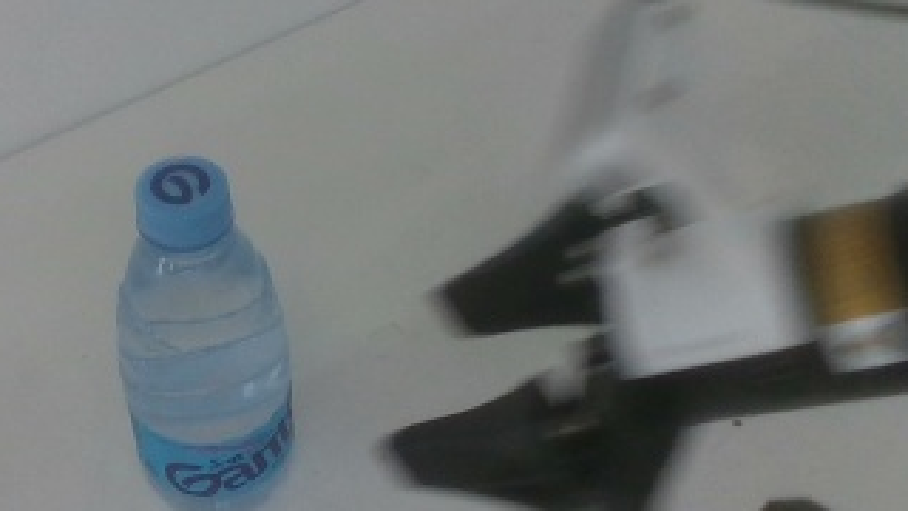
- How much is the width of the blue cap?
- 3.1 cm.
